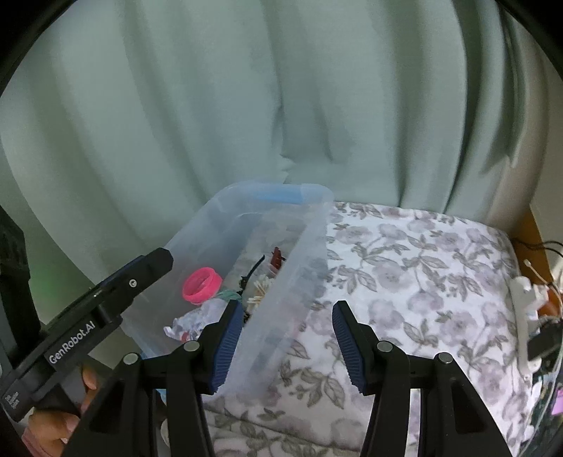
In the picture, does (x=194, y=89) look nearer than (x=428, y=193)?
Yes

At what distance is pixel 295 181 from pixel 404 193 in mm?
270

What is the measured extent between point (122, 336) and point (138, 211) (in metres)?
0.299

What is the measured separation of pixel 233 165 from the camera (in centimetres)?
44.1

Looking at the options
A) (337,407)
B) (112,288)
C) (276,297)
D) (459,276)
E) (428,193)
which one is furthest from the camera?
(428,193)

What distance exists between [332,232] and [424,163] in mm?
243

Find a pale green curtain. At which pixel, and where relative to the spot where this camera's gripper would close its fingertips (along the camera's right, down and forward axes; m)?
(246, 105), offset (-0.079, -0.319, 0.228)

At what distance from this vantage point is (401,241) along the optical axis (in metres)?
0.390

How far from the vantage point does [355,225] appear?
452 mm

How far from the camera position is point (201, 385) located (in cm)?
6.3

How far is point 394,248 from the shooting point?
38.4cm

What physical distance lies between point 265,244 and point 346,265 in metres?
0.184

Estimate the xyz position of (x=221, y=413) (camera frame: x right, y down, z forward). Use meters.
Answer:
(-0.094, 0.244, 0.237)

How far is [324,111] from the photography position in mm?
330

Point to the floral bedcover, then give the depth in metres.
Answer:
[416,267], 0.341 metres

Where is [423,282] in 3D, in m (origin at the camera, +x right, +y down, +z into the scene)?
(0.239, 0.060, 0.316)

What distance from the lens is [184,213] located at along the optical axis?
1.316 feet

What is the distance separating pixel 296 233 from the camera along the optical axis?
18.84 inches

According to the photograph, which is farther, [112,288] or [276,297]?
[276,297]
